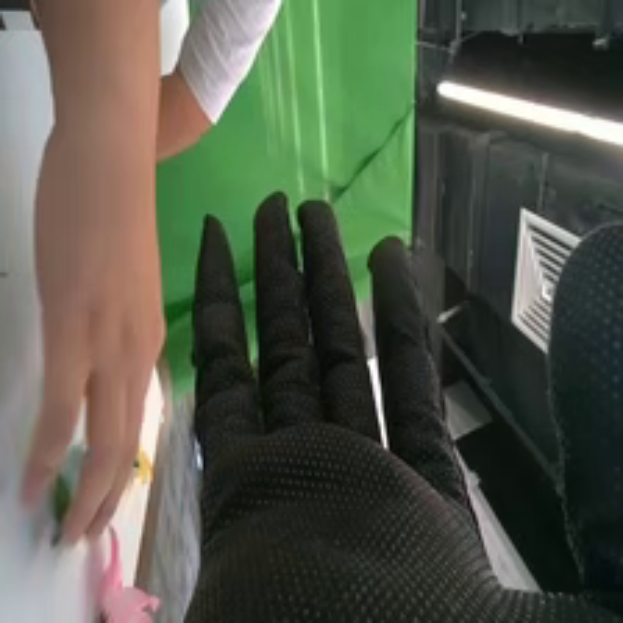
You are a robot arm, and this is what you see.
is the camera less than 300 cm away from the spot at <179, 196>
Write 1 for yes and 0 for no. 1
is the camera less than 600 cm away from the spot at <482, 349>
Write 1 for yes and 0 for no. 1
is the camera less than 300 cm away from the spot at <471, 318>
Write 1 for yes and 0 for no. 1
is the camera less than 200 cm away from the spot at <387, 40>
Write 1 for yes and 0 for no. 1
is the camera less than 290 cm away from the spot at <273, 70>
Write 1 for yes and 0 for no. 1
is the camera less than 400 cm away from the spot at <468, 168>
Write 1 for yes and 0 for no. 1
